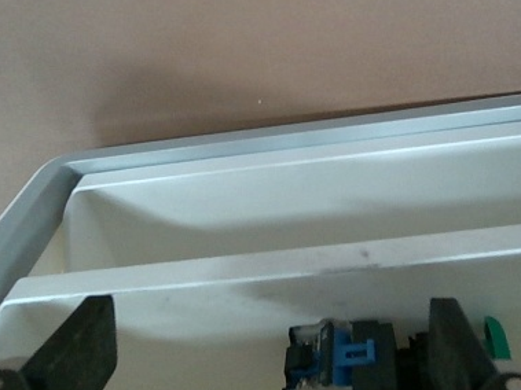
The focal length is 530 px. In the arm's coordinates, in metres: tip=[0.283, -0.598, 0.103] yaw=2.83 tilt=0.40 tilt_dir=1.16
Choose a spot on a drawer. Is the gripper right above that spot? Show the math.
Drawer: at (359, 271)
Spot straight below the gripper: (278, 283)
Offset right in the image: about 0.028 m
Offset up in the image: about 0.005 m
Image right, in the arm's axes = (cos(yaw), sin(yaw)) = (cos(2.83), sin(2.83)) = (-0.952, 0.307)
Image up, in the arm's axes = (-sin(yaw), cos(yaw)) = (-0.307, -0.952)
Move = offset right * image right + offset up * image up = 0.028 * (-0.952, 0.307) + 0.005 * (-0.307, -0.952) = (-0.028, 0.004) m
Target = tip + move = (0.283, -0.598) + (-0.028, 0.004) = (0.255, -0.594) m
Length of the move = sqrt((-0.028)^2 + 0.004^2) = 0.028 m
Lined up (within 0.02 m)? 0.028 >= 0.02, so no
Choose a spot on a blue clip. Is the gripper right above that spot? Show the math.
Blue clip: at (347, 376)
Spot straight below the gripper: (278, 283)
Offset right in the image: about 0.024 m
Offset up in the image: about -0.031 m
Image right, in the arm's axes = (cos(yaw), sin(yaw)) = (cos(2.83), sin(2.83)) = (-0.952, 0.307)
Image up, in the arm's axes = (-sin(yaw), cos(yaw)) = (-0.307, -0.952)
Move = offset right * image right + offset up * image up = 0.024 * (-0.952, 0.307) + (-0.031) * (-0.307, -0.952) = (-0.013, 0.037) m
Target = tip + move = (0.283, -0.598) + (-0.013, 0.037) = (0.270, -0.561) m
Length of the move = sqrt((-0.013)^2 + 0.037^2) = 0.039 m
Lined up (within 0.02 m)? 0.039 >= 0.02, so no
